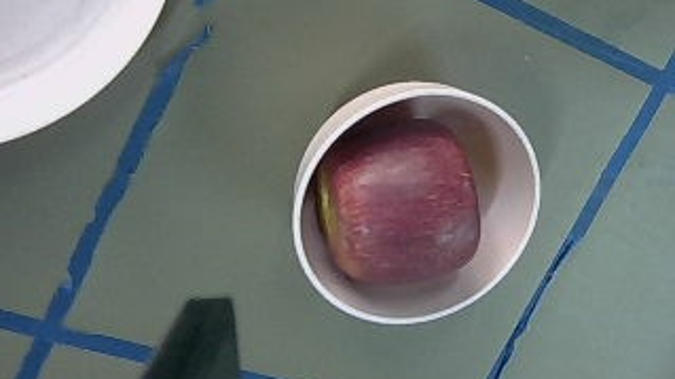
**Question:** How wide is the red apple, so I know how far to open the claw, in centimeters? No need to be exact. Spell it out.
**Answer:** Seven centimetres

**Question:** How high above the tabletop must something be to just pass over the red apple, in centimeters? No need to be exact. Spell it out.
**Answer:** Six centimetres

